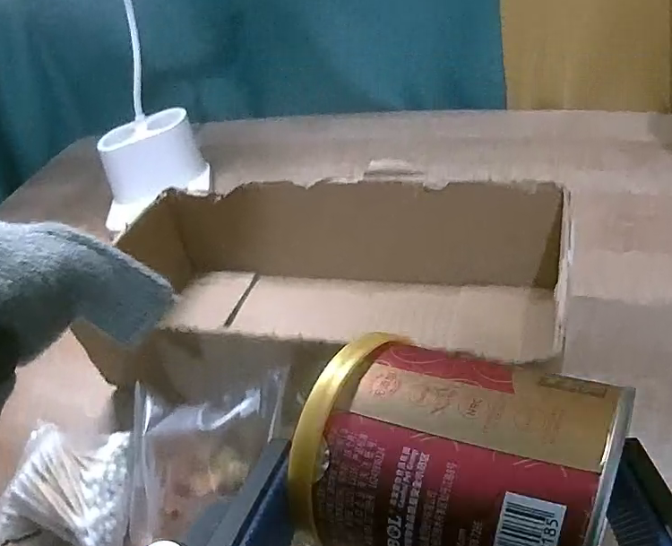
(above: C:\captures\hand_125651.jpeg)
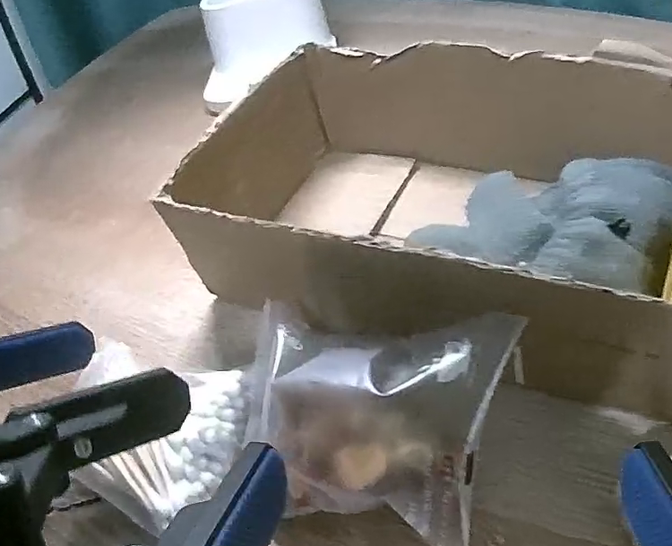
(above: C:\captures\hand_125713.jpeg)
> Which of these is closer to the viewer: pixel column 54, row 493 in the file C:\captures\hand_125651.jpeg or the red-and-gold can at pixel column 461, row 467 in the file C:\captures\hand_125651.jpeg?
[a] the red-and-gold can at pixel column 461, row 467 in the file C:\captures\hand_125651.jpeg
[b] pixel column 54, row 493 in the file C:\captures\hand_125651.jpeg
a
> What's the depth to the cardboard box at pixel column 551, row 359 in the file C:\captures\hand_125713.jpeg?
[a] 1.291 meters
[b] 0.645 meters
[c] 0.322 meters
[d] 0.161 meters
d
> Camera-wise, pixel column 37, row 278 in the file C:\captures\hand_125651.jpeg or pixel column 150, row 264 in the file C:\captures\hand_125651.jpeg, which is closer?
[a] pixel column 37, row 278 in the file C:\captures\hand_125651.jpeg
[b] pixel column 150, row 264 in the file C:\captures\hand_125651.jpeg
a
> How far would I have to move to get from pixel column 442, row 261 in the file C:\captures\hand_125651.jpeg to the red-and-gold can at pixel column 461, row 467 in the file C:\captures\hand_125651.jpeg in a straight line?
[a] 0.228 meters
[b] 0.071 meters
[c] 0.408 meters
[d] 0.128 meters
a
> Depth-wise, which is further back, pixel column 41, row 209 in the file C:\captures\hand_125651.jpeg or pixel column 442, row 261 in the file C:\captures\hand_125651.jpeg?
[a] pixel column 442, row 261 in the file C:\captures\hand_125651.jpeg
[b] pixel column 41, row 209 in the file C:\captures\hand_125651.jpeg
b
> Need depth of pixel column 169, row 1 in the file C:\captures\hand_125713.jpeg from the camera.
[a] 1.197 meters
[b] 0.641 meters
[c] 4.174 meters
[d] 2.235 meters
b
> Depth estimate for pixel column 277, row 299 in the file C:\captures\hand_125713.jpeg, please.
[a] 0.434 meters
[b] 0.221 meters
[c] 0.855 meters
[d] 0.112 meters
b
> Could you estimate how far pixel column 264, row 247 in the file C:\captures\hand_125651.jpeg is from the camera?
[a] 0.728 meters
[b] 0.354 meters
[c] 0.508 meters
b
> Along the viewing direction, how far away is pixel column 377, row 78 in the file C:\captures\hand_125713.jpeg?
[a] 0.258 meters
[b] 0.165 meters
a
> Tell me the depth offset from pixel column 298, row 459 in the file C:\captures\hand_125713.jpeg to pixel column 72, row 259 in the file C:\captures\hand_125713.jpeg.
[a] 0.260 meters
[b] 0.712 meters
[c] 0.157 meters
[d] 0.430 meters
c
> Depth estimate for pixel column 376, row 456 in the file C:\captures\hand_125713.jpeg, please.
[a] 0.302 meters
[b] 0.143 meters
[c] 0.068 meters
b
